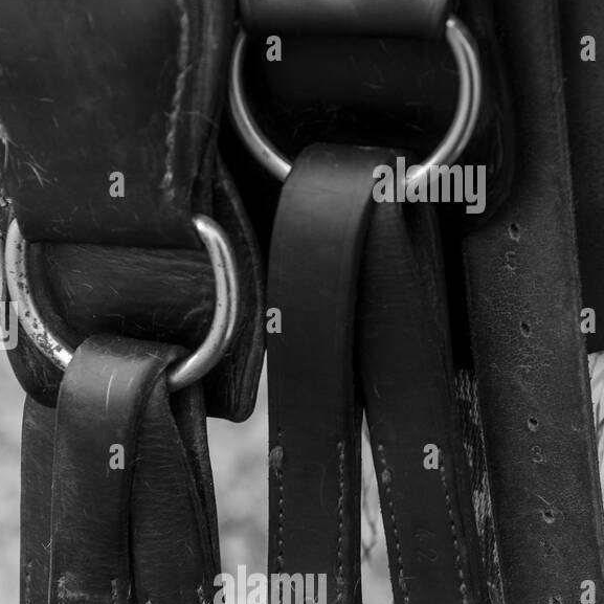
physical length of the silver d-ring at column 415, row 173 (metres)	0.062
